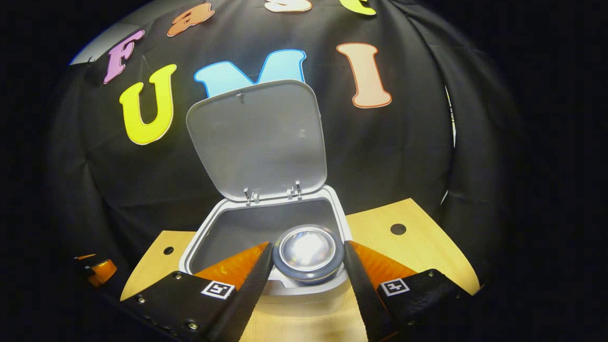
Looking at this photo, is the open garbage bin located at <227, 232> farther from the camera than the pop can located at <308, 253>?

yes

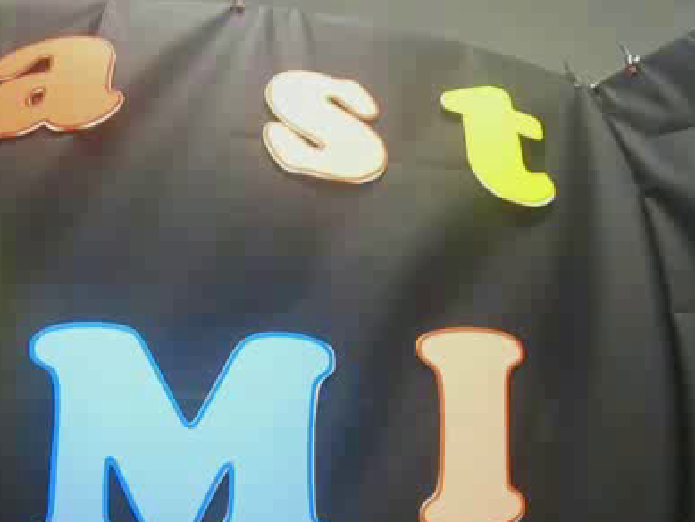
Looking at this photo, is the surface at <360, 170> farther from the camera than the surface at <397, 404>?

yes

